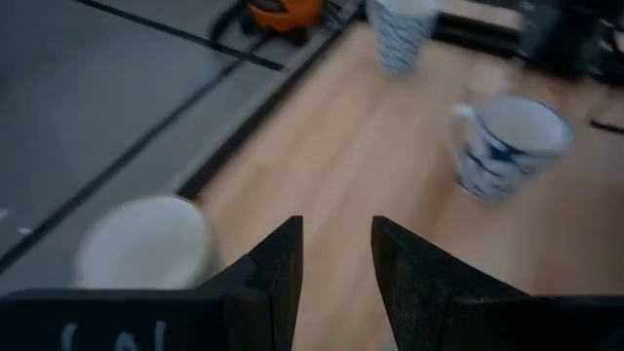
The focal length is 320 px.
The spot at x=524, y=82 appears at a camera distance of 0.528 m.
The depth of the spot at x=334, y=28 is 0.614 m.
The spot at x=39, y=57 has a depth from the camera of 2.067 m.
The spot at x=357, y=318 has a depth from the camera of 0.312 m.
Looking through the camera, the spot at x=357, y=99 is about 0.505 m away.
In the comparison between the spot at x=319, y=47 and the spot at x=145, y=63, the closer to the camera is the spot at x=319, y=47.
